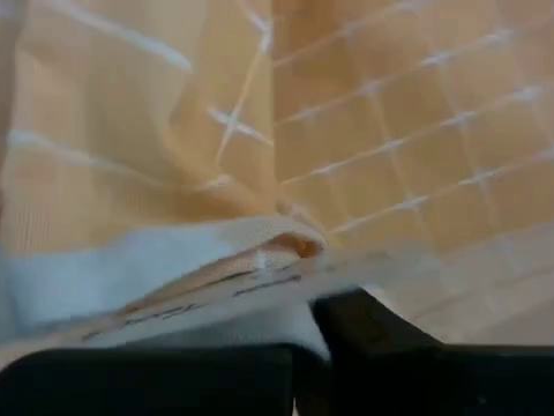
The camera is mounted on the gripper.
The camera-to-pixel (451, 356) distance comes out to 1.4 in.
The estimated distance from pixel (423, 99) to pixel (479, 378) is 7.7 in.
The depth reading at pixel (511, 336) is 7.4 in.
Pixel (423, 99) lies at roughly 8.1 in from the camera.
